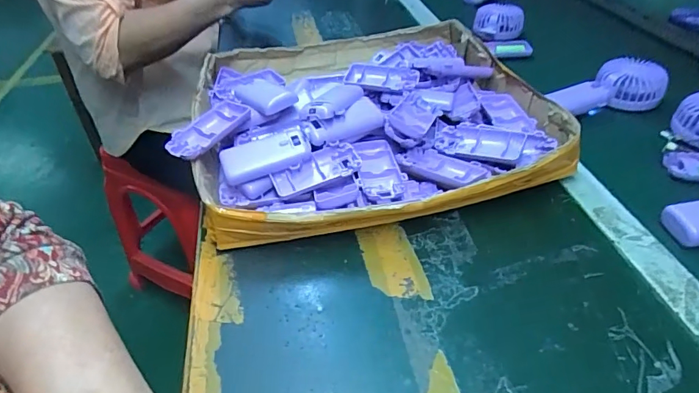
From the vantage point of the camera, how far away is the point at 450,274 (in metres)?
0.413

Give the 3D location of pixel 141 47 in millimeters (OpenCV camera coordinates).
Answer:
(-364, -261, 777)

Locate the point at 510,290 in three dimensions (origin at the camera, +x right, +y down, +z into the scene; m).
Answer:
(0.144, 0.084, 0.401)

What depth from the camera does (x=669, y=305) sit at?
38.0 centimetres

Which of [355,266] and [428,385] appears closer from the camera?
[428,385]

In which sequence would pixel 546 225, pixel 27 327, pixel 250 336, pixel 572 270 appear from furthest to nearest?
pixel 546 225, pixel 572 270, pixel 250 336, pixel 27 327

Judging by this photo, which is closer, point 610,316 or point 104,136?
point 610,316

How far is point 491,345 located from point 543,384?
0.146ft

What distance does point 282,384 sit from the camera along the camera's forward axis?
0.335 metres

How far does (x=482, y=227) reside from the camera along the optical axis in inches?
18.26

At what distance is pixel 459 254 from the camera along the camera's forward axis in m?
0.434

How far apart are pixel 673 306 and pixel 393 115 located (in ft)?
1.044

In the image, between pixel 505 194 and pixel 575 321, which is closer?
pixel 575 321

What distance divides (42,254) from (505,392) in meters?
0.328

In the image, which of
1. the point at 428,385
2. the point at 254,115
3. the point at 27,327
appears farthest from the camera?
the point at 254,115

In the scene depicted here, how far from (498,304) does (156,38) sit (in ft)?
2.351

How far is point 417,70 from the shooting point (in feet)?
1.982

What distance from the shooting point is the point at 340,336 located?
0.366m

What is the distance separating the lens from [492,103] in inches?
23.49

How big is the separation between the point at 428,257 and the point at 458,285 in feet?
0.136

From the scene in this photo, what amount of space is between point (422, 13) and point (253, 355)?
0.978 m

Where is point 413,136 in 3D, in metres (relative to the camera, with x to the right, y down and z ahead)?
(0.073, -0.069, 0.511)

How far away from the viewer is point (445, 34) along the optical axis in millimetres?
721
